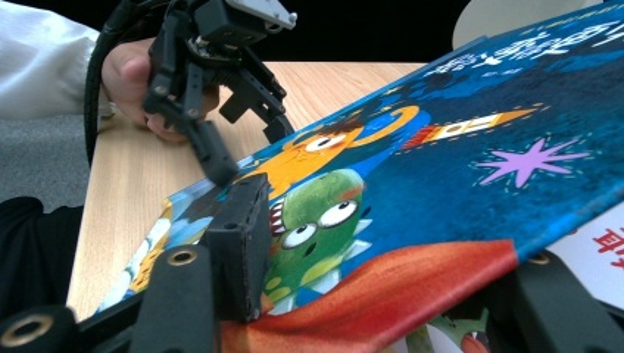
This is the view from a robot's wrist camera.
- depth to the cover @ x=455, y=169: 95 millimeters
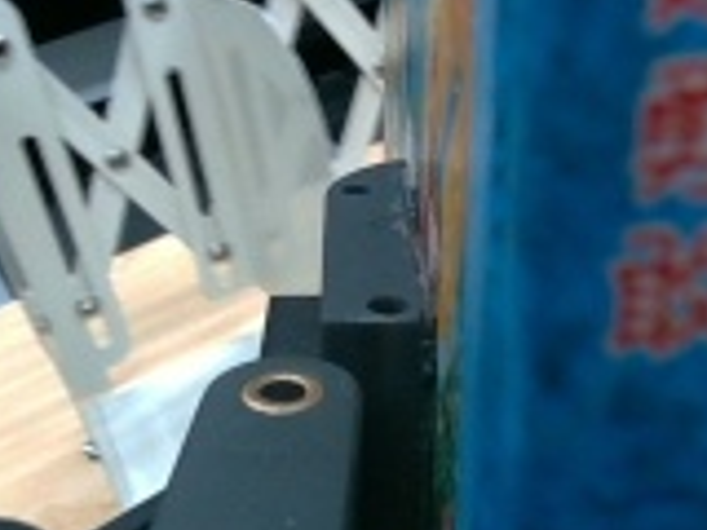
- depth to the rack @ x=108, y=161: 368 millimeters
